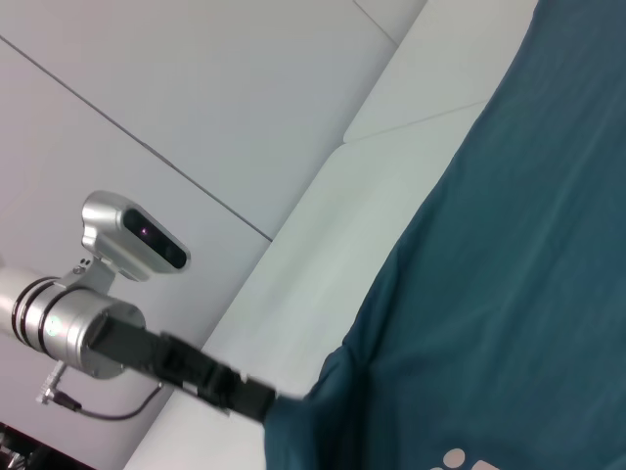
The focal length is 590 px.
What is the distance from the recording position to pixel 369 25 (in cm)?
102.7

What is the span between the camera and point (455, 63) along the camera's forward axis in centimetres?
76.5

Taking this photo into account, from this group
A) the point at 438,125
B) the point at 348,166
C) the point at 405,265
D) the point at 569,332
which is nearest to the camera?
the point at 569,332

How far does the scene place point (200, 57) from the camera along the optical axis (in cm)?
90.6

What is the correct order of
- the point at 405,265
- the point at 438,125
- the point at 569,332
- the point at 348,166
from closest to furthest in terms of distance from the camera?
1. the point at 569,332
2. the point at 405,265
3. the point at 438,125
4. the point at 348,166

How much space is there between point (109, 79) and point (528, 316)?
696 mm

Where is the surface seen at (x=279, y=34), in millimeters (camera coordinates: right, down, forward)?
(-63, -327, 959)

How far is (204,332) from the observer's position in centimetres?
93.1

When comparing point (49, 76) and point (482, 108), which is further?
point (49, 76)

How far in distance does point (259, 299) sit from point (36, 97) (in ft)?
1.343

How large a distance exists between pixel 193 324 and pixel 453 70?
1.741 feet

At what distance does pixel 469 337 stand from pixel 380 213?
0.899ft

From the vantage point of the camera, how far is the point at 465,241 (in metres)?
0.494

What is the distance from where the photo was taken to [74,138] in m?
0.838

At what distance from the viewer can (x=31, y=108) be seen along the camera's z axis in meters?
0.813

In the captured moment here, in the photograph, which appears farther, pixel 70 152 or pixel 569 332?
pixel 70 152

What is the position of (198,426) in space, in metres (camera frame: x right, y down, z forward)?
(-0.145, 0.227, 0.721)

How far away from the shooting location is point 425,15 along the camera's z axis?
1.011 m

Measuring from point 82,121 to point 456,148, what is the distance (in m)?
0.529

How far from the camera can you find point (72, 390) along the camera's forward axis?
2.785 feet

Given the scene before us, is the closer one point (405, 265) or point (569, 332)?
point (569, 332)

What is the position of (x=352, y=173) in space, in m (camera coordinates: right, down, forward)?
(0.048, -0.091, 0.833)

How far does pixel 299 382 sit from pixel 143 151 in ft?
1.533
